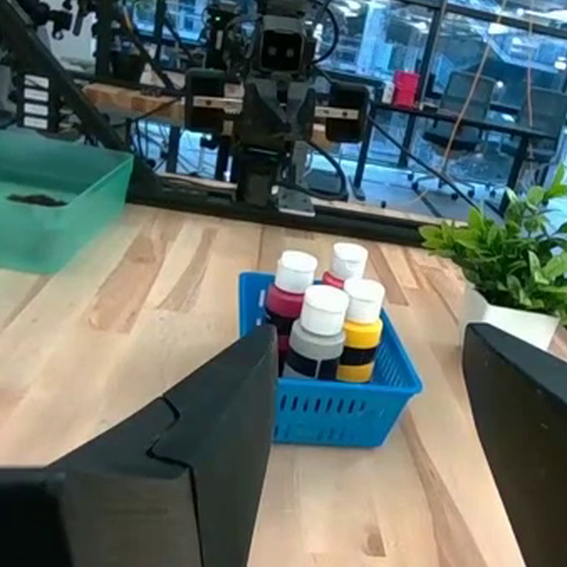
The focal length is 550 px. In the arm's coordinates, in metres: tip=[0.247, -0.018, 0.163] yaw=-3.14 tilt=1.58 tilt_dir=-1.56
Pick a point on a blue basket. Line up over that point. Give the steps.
Blue basket: pixel (331, 413)
Spot straight below the gripper: below the image
Error right in the image ≈ 0.011 m
Error up in the image ≈ 0.190 m
Image right, in the arm's axes = (cos(yaw), sin(yaw)) = (cos(-3.14), sin(-3.14)) = (-1.000, -0.002)
Image up, in the arm's axes = (-sin(yaw), cos(yaw)) = (0.002, -1.000)
Move = error right × image right + error up × image up = 0.011 × (-1.000, -0.002) + 0.190 × (0.002, -1.000) = (-0.011, -0.190) m
Target = tip + move = (0.247, -0.018) + (-0.011, -0.190) = (0.236, -0.208) m
Length of the move = √((-0.011)² + (-0.190)²) = 0.190 m
Already lined up (within 0.02 m)? 0.190 ≥ 0.02, so no
